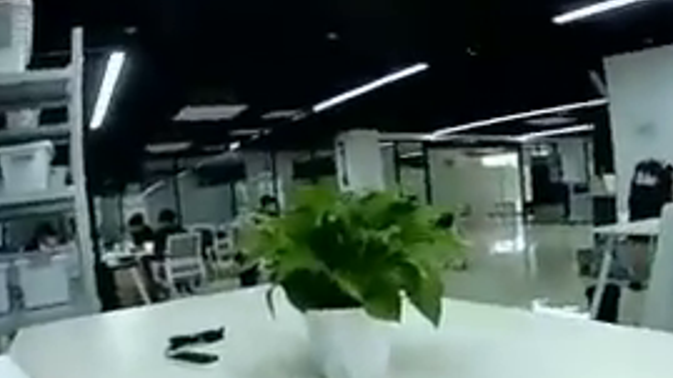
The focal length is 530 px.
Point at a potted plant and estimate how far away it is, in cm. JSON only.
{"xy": [346, 256], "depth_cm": 80.5}
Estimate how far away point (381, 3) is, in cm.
364.6
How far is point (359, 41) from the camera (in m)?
4.33
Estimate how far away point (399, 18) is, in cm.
391.2
